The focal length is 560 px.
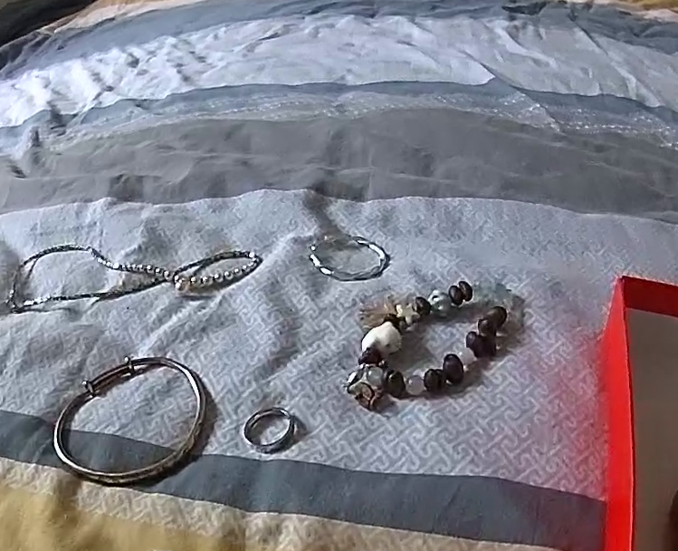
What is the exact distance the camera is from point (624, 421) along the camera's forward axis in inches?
6.59

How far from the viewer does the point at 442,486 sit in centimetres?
18.6

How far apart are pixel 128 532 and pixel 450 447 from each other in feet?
0.414

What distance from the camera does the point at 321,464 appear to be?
0.654 feet

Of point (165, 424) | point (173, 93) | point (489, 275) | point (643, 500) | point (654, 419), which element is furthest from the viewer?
point (173, 93)

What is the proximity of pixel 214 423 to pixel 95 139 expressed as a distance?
396 millimetres

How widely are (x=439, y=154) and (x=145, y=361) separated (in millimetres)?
243

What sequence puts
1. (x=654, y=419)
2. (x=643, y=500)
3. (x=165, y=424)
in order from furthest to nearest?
(x=165, y=424), (x=654, y=419), (x=643, y=500)

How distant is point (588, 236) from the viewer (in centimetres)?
29.0

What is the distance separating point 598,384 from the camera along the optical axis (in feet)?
0.700

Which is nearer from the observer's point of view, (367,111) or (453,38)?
(367,111)

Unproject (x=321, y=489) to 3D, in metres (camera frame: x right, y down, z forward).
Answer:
(-0.006, 0.077, 0.191)

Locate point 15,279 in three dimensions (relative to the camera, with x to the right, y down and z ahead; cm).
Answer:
(-20.6, -0.8, 32.0)

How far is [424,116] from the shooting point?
44.6 centimetres

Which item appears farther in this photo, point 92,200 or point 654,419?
point 92,200

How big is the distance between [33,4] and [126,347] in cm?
193.5

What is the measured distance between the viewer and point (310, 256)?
298 millimetres

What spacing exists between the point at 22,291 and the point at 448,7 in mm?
800

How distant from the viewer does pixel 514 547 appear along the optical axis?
0.164 meters

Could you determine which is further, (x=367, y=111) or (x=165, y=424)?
(x=367, y=111)

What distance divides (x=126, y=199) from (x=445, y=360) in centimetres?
25.7

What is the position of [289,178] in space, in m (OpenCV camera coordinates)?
(-0.032, -0.065, 0.369)

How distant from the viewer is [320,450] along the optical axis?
0.205m
